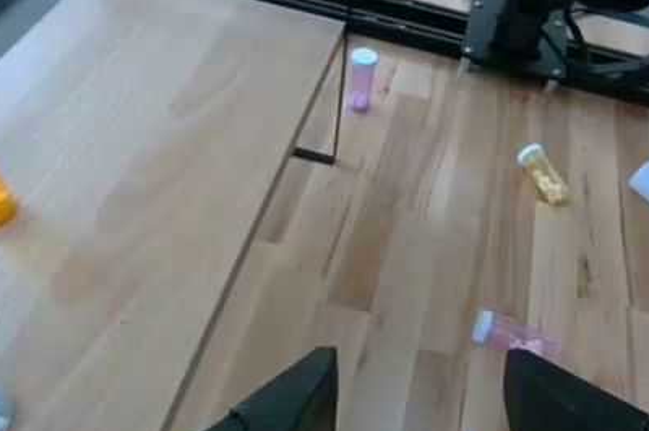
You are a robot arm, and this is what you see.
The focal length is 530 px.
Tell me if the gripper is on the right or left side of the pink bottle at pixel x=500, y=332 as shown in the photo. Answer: left
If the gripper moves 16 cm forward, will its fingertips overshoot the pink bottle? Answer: No.
